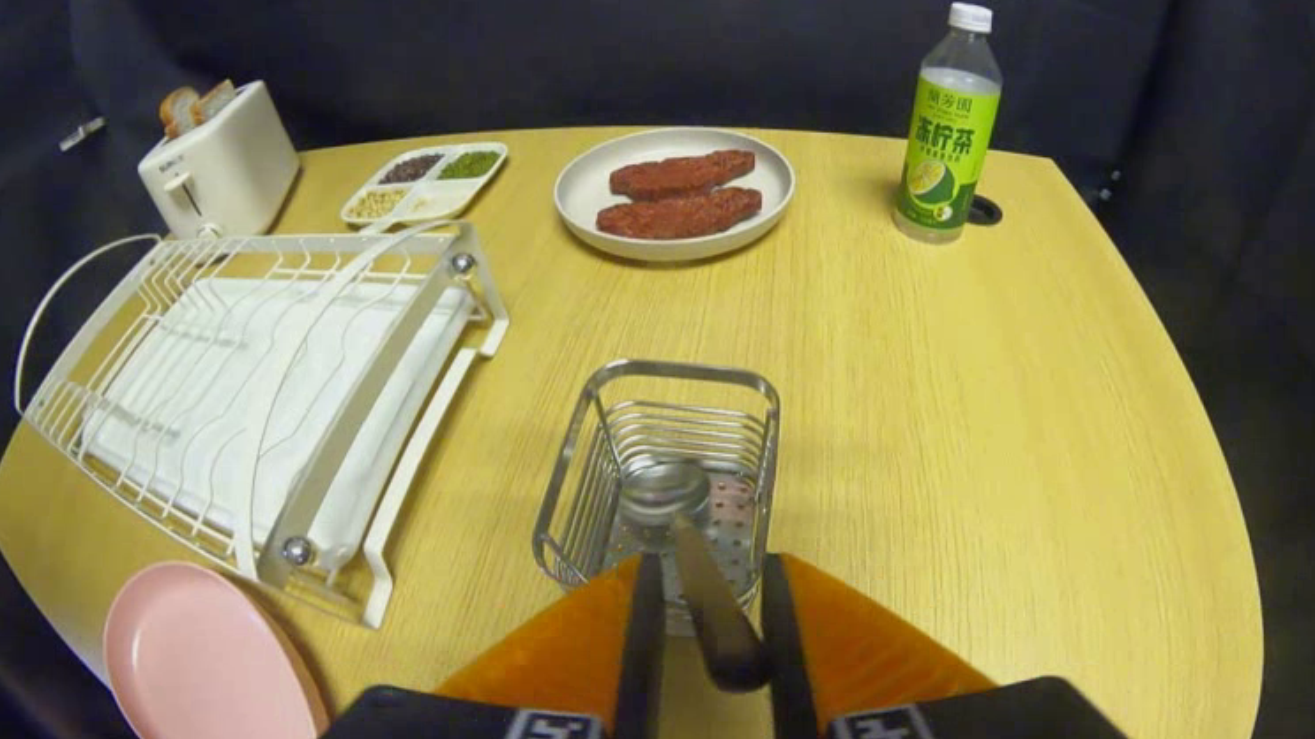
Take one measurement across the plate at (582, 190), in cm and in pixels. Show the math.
Physical size ≈ 19.5 cm
Edges: (555, 195), (792, 195)
Apparent size = 792 - 555 = 237 px
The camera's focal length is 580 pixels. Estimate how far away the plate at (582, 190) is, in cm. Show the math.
Distance from the camera = focal length * physical size / apparent size = 580 * 19.5 / 237 = 47.7 cm
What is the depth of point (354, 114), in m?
0.614
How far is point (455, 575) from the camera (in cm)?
23.5
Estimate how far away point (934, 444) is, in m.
0.296
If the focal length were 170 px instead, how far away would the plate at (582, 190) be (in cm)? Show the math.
Distance from the camera = focal length * physical size / apparent size = 170 * 19.5 / 237 = 14.0 cm
